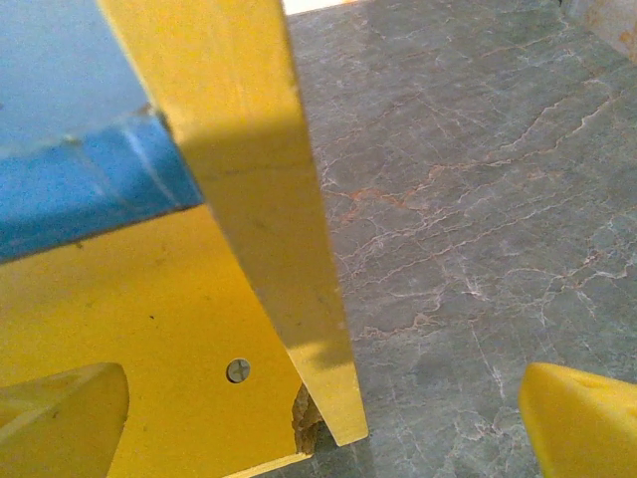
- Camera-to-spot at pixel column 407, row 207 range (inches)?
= 8.3
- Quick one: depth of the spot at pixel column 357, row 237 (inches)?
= 8.0
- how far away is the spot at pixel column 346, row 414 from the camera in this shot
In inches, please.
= 4.6
